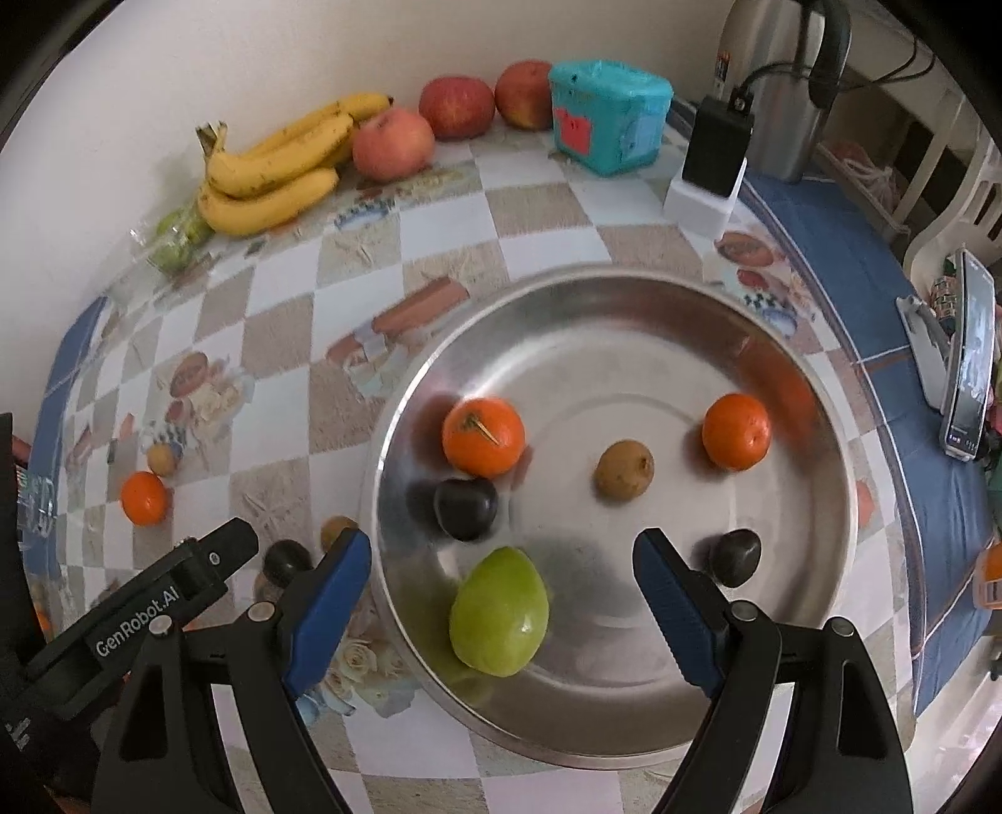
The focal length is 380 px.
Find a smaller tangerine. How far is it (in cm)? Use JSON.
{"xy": [481, 431], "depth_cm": 15.8}
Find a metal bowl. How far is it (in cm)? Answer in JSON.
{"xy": [600, 354], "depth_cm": 19.6}
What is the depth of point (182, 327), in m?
0.254
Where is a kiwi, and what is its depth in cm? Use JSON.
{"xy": [624, 473], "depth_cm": 15.4}
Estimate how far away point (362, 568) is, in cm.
10.5
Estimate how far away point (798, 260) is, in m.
0.210
